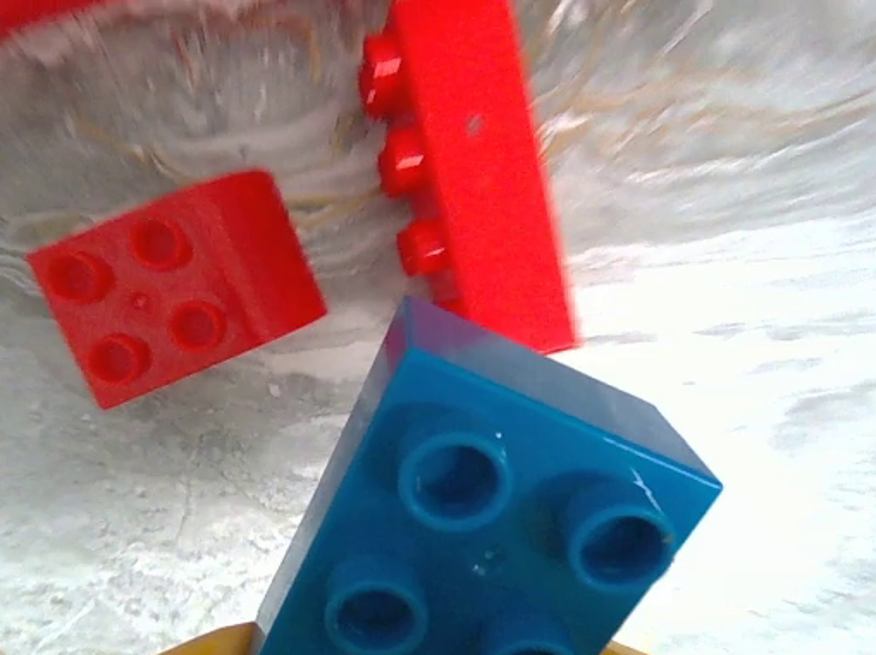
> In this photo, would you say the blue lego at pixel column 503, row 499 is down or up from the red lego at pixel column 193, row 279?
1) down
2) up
1) down
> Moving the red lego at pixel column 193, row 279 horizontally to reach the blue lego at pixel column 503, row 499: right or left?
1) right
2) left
1) right
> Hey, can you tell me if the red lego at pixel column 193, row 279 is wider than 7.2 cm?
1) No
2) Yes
1) No
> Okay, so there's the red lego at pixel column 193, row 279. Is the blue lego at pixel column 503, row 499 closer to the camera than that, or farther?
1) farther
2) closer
2) closer
